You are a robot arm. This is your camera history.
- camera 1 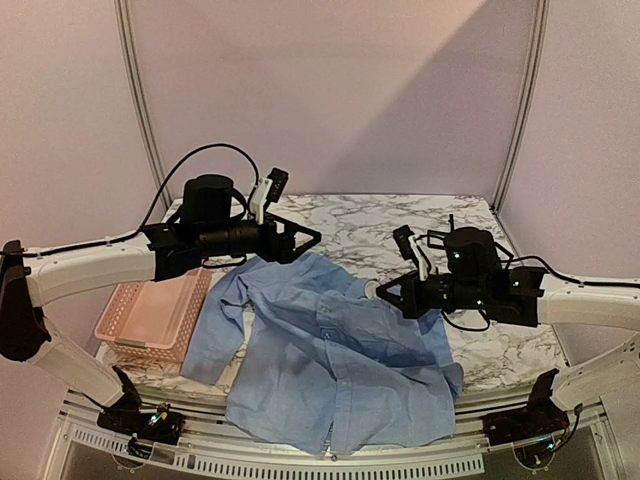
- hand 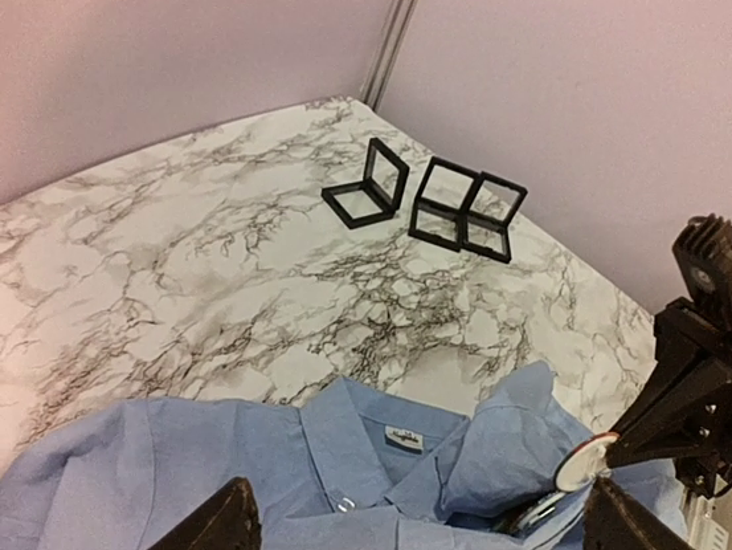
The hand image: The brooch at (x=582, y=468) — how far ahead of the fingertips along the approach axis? 85 mm.
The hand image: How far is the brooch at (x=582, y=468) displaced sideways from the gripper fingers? 83 mm right.
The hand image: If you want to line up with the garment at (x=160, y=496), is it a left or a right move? Left.
